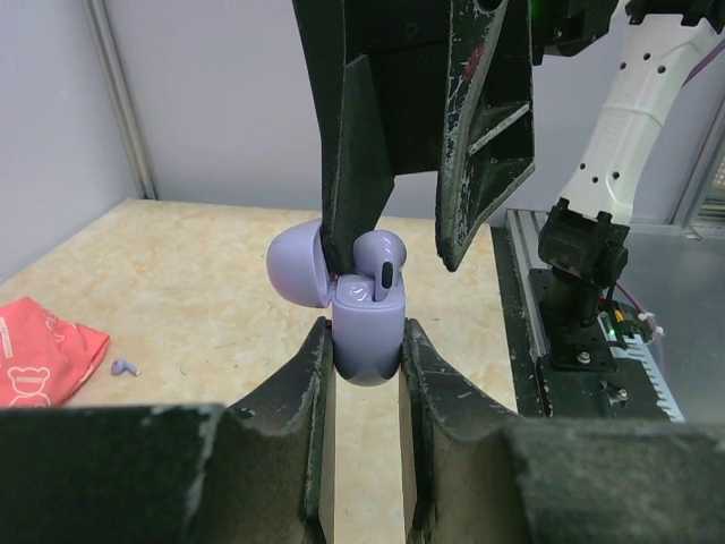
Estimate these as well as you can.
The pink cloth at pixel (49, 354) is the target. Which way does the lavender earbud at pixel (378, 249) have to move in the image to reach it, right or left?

Left.

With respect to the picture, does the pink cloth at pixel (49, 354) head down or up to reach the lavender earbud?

Up.

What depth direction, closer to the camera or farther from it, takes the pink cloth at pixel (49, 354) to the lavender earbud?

Closer.

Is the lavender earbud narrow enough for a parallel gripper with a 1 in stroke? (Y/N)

Y.

